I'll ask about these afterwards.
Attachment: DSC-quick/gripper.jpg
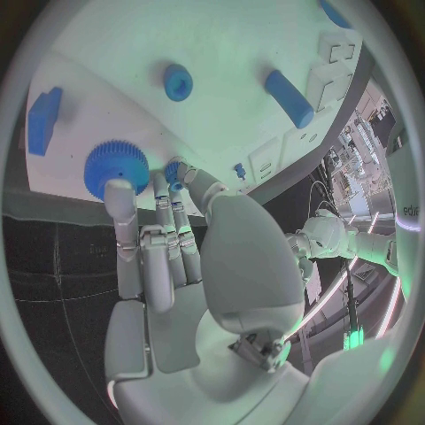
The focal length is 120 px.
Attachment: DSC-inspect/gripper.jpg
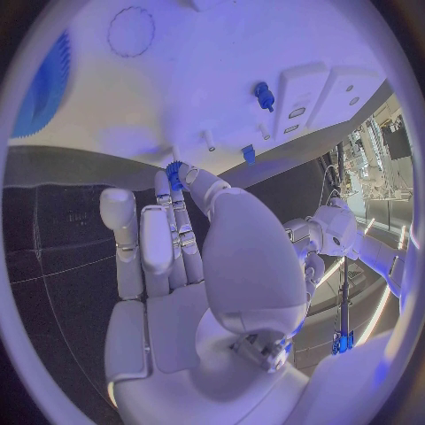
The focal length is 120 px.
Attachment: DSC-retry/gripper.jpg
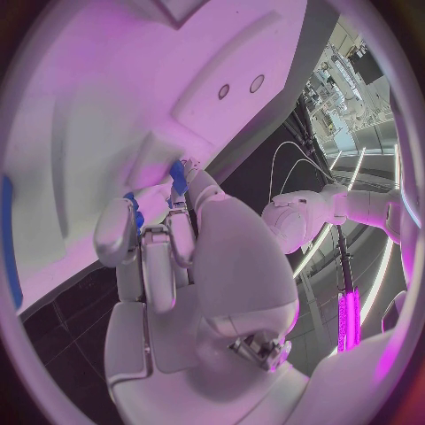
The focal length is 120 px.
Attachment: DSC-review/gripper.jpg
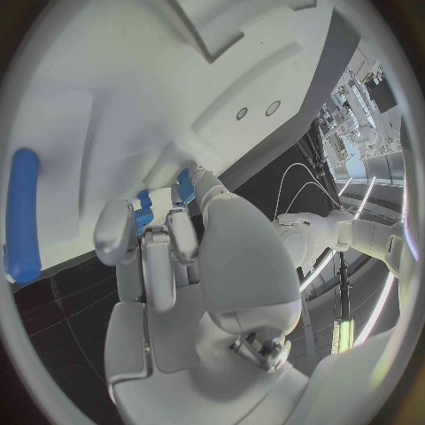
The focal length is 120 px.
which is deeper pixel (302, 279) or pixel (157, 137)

pixel (302, 279)

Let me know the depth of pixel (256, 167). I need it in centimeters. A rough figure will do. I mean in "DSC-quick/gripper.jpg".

19 cm

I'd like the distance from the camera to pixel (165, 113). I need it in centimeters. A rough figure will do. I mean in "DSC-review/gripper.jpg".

6 cm

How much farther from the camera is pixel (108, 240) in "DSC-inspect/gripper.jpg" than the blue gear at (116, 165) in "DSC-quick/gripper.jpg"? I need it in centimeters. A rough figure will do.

40 cm

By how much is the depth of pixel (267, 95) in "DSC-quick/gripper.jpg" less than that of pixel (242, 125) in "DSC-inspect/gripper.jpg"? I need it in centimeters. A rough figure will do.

5 cm

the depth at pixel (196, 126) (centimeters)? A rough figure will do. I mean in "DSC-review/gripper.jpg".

9 cm

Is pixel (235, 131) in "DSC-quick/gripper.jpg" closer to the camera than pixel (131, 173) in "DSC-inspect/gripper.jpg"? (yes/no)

yes

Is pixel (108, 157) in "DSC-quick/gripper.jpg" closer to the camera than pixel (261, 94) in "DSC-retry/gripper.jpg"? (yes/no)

yes

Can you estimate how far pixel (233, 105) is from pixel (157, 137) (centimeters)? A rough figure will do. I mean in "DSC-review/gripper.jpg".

6 cm

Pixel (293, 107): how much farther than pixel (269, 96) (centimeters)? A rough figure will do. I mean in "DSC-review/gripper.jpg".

5 cm

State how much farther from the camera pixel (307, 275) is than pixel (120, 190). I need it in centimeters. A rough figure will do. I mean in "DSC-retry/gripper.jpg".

211 cm

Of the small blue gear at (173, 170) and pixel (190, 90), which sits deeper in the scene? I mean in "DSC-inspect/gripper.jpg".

the small blue gear at (173, 170)

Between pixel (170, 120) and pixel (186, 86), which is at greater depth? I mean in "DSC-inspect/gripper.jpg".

pixel (170, 120)

